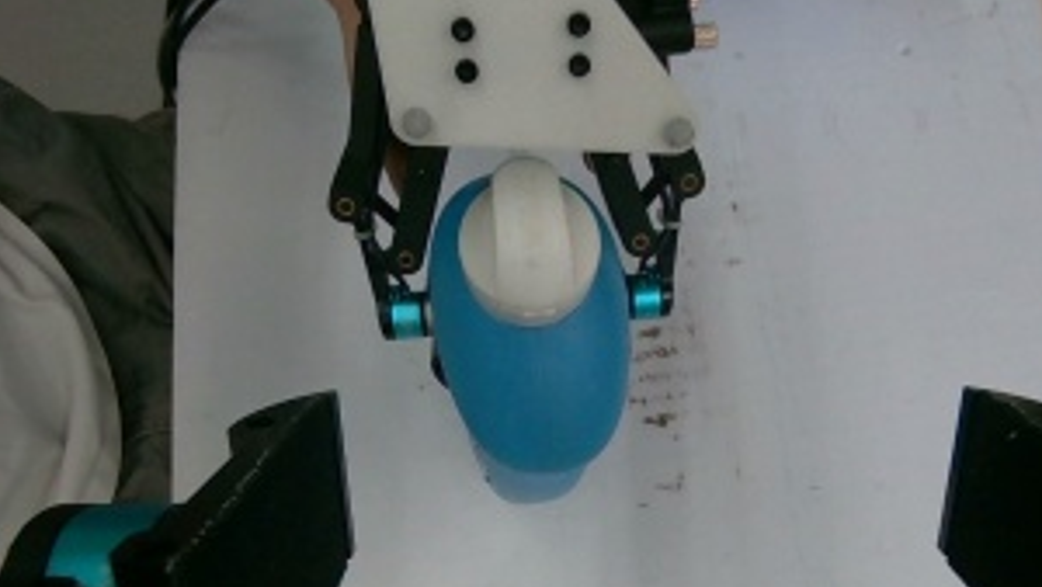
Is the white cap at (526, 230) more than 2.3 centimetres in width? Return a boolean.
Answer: true
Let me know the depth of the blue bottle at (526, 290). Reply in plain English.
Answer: Depth: 18.3 centimetres.
